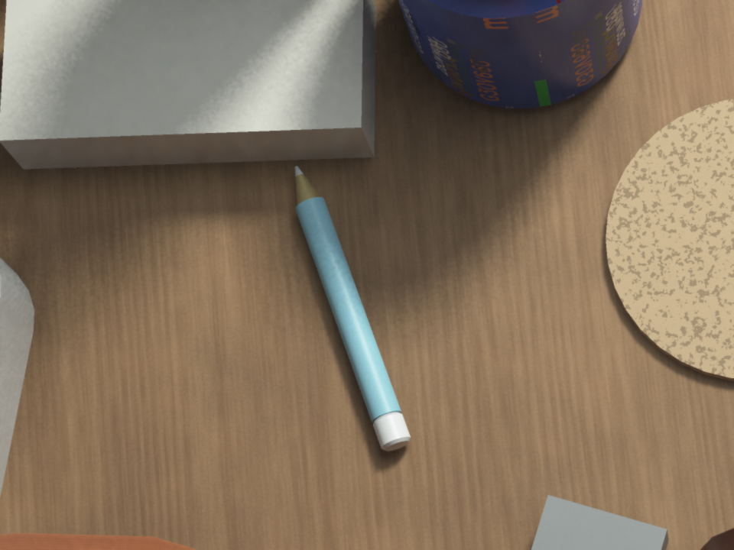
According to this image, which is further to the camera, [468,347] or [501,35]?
[468,347]

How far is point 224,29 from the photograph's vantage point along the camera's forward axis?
2.660 feet

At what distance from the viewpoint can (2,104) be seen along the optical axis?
0.81 meters

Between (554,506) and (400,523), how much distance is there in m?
0.05

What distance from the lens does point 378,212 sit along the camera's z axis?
0.82m

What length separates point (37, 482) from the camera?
0.81 meters

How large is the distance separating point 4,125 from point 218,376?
0.355 ft

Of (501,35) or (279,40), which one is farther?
(279,40)

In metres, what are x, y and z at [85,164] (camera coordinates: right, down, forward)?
(-0.095, -0.037, 0.834)

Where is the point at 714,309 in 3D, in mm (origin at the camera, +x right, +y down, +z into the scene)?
(110, 11, 787)

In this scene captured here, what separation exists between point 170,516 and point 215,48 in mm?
153

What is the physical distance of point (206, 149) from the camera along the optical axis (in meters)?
0.82

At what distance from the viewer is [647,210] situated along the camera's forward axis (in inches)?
31.49

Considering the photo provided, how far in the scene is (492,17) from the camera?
73.8cm

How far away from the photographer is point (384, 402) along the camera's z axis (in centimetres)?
78.8

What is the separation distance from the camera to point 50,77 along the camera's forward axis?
0.81 metres

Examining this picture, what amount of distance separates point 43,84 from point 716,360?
9.30 inches

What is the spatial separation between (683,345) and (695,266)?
0.03 meters

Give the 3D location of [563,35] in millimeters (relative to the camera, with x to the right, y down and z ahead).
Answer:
(60, -74, 761)

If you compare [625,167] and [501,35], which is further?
[625,167]

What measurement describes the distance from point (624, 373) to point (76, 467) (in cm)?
18.0
